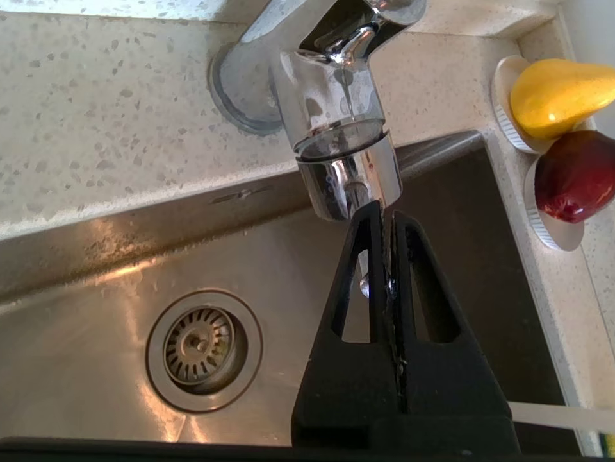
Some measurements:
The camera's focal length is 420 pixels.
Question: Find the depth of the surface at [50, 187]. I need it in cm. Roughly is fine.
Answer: The camera is 17 cm from the surface at [50, 187].

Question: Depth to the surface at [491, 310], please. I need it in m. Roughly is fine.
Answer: Somewhere near 0.44 m.

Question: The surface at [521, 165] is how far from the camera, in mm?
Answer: Depth: 405 mm.

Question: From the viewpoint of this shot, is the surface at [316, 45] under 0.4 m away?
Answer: yes

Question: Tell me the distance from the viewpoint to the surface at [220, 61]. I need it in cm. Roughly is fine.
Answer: About 23 cm.

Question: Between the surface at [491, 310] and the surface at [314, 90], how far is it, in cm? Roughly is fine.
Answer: ~36 cm

